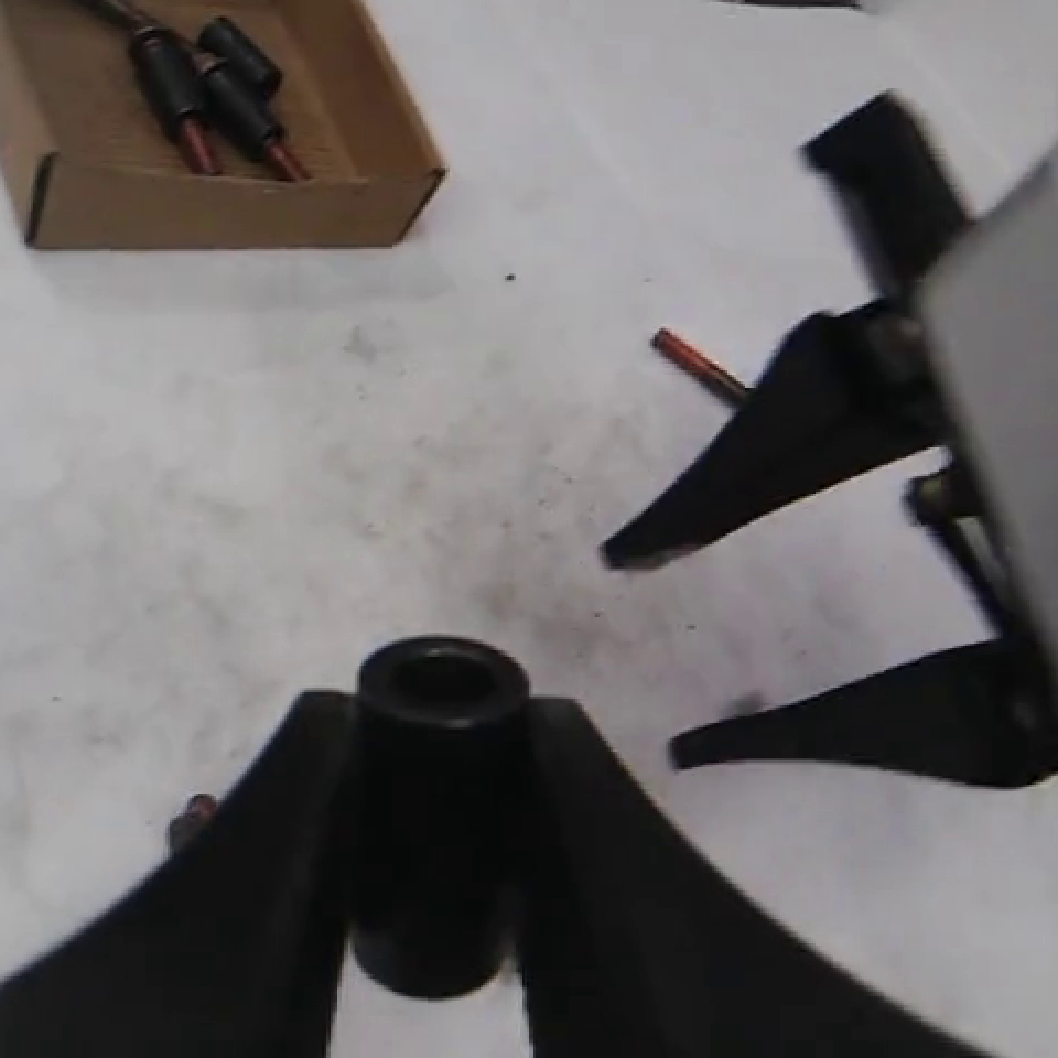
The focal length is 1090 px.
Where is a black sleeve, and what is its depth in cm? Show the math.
Location: (433, 871)
Edge pixels: (436, 1000), (448, 638)
Size in the image = √((448 - 436)² + (1000 - 638)²) = 362 px
True size ≈ 3.7 cm
Depth = focal length × true size / size in the image = 1090 × 3.7 / 362 = 11.1 cm
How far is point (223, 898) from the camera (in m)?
0.08
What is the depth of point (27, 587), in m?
0.30
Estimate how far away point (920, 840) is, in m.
0.38
